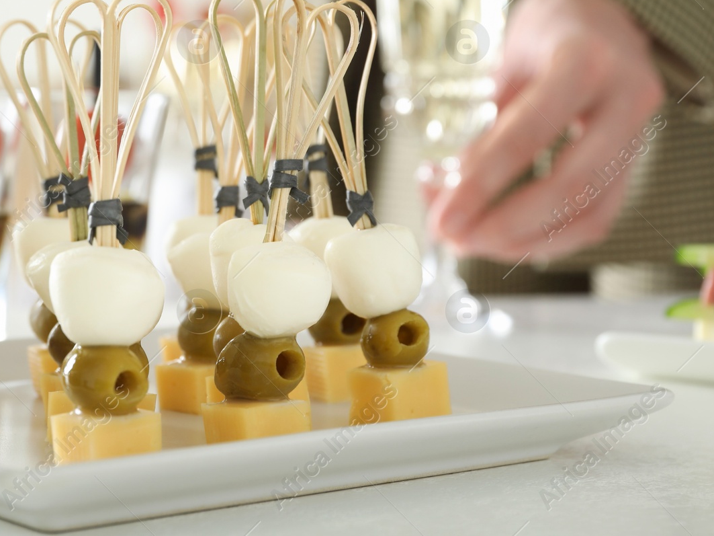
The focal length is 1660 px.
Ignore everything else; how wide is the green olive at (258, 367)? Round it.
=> 2 centimetres
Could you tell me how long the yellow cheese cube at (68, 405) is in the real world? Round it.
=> 3 centimetres
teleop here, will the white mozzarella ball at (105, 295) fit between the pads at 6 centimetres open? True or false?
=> true
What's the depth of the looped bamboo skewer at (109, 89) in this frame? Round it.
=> 40 centimetres
